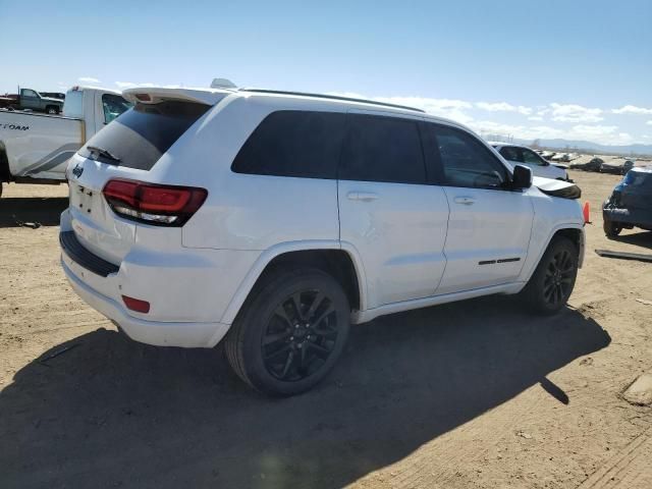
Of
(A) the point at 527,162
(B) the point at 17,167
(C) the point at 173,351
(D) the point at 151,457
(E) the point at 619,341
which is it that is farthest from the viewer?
(A) the point at 527,162

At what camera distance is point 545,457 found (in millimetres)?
2949

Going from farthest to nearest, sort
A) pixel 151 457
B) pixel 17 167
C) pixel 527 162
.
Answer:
1. pixel 527 162
2. pixel 17 167
3. pixel 151 457

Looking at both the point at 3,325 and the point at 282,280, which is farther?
the point at 3,325

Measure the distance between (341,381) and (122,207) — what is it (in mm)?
1879

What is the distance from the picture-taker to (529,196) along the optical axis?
15.3 ft

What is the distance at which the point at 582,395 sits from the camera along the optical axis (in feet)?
12.1

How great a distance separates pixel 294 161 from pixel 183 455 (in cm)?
178

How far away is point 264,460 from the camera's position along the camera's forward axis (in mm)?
2754

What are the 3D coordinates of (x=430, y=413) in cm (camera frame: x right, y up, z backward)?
(68, -109, -334)

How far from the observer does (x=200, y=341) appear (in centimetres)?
293

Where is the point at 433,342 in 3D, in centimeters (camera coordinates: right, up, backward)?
(92, -84, -443)

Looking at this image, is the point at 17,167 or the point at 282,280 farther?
the point at 17,167

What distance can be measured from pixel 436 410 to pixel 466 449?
1.40 feet

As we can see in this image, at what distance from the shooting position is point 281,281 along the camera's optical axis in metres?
3.12

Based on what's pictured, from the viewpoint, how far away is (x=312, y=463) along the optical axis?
109 inches

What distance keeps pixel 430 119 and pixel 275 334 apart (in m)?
2.06

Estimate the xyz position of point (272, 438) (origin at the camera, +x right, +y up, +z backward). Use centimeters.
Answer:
(-31, -111, -295)

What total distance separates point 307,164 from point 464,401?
1913 millimetres

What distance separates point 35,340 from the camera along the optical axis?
389cm

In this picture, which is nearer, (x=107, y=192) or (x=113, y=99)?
(x=107, y=192)

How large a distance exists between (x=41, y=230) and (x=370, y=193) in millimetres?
5913

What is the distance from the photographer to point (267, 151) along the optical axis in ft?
10.0
